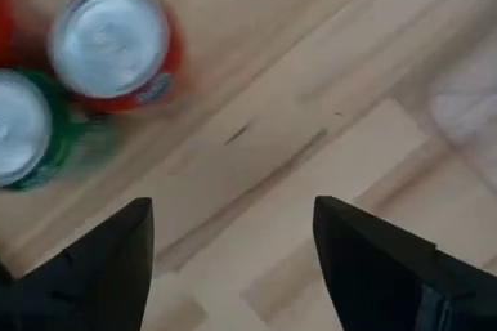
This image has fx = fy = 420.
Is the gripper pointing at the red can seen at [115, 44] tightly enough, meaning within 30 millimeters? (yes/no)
no
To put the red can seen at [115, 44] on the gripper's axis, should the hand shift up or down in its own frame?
Move the gripper up.
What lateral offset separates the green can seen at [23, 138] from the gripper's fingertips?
From here, 90 millimeters to the left.
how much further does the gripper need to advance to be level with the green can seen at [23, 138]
The green can seen at [23, 138]: 91 millimeters.
